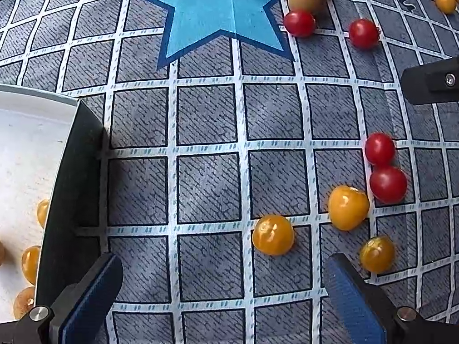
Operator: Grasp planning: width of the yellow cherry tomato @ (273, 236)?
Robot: 2.1 centimetres.
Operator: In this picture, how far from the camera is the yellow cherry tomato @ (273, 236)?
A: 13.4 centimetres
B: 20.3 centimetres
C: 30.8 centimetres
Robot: A
